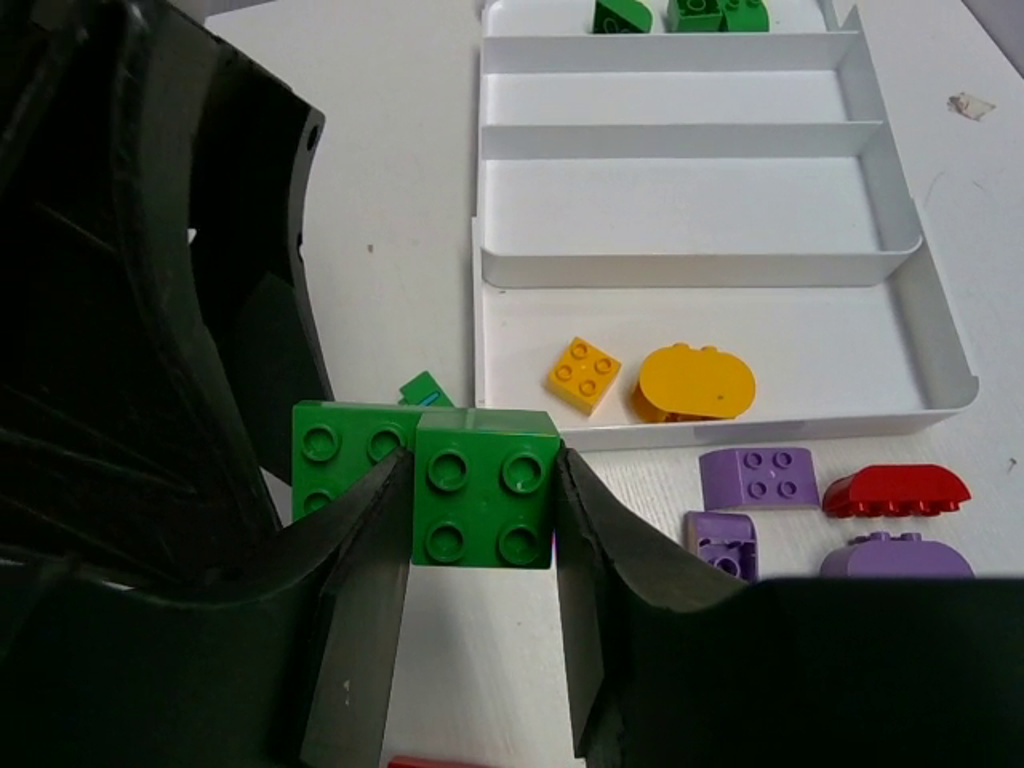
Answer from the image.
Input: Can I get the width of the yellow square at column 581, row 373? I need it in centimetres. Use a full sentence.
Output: Side to side, the width of the yellow square at column 581, row 373 is about 3.3 cm.
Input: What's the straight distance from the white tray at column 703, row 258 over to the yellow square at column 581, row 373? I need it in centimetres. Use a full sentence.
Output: The segment joining the white tray at column 703, row 258 and the yellow square at column 581, row 373 has a length of 9.9 cm.
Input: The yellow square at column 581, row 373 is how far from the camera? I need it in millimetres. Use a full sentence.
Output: The depth of the yellow square at column 581, row 373 is 357 mm.
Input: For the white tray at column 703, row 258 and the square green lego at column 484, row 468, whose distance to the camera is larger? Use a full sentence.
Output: Out of the white tray at column 703, row 258 and the square green lego at column 484, row 468, the one further from the camera is the white tray.
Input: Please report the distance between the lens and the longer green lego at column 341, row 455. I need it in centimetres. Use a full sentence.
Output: The longer green lego at column 341, row 455 is at a depth of 15.1 cm.
